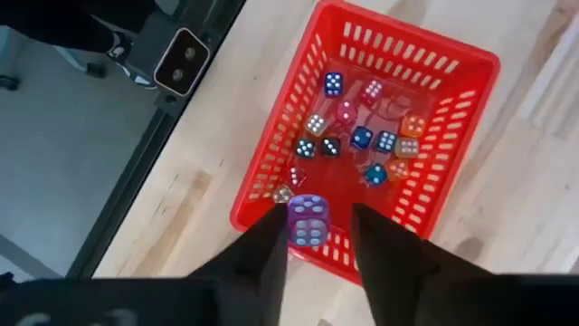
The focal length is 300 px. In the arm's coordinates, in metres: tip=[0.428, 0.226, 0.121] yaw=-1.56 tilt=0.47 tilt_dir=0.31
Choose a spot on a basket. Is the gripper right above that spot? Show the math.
Basket: at (437, 72)
Where the gripper would land: (331, 199)
Offset right in the picture ≈ 0.072 m
Offset up in the picture ≈ 0.087 m
Picture right, in the arm's axes = (cos(yaw), sin(yaw)) = (cos(-1.56), sin(-1.56)) = (0.011, -1.000)
Picture up, in the arm's axes = (-sin(yaw), cos(yaw)) = (1.000, 0.011)
Move = offset right × picture right + offset up × picture up = 0.072 × (0.011, -1.000) + 0.087 × (1.000, 0.011) = (0.088, -0.071) m
Target = tip + move = (0.428, 0.226) + (0.088, -0.071) = (0.516, 0.155) m
Distance to move = √(0.088² + (-0.071)²) = 0.113 m
Lined up (within 0.02 m)? 0.113 ≥ 0.02, so no
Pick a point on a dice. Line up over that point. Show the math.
Dice: at (335, 81)
Where the gripper would land: (331, 199)
Offset right in the picture ≈ 0.004 m
Offset up in the picture ≈ 0.088 m
Picture right, in the arm's axes = (cos(yaw), sin(yaw)) = (cos(-1.56), sin(-1.56)) = (0.011, -1.000)
Picture up, in the arm's axes = (-sin(yaw), cos(yaw)) = (1.000, 0.011)
Move = offset right × picture right + offset up × picture up = 0.004 × (0.011, -1.000) + 0.088 × (1.000, 0.011) = (0.088, -0.003) m
Target = tip + move = (0.428, 0.226) + (0.088, -0.003) = (0.516, 0.223) m
Distance to move = √(0.088² + (-0.003)²) = 0.088 m
Lined up already (within 0.02 m)? 0.088 ≥ 0.02, so no
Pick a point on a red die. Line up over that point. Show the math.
Red die: at (371, 93)
Where the gripper would land: (331, 199)
Offset right in the picture ≈ 0.030 m
Offset up in the picture ≈ 0.078 m
Picture right, in the arm's axes = (cos(yaw), sin(yaw)) = (cos(-1.56), sin(-1.56)) = (0.011, -1.000)
Picture up, in the arm's axes = (-sin(yaw), cos(yaw)) = (1.000, 0.011)
Move = offset right × picture right + offset up × picture up = 0.030 × (0.011, -1.000) + 0.078 × (1.000, 0.011) = (0.078, -0.029) m
Target = tip + move = (0.428, 0.226) + (0.078, -0.029) = (0.506, 0.197) m
Distance to move = √(0.078² + (-0.029)²) = 0.083 m
Lined up already (within 0.02 m)? 0.083 ≥ 0.02, so no
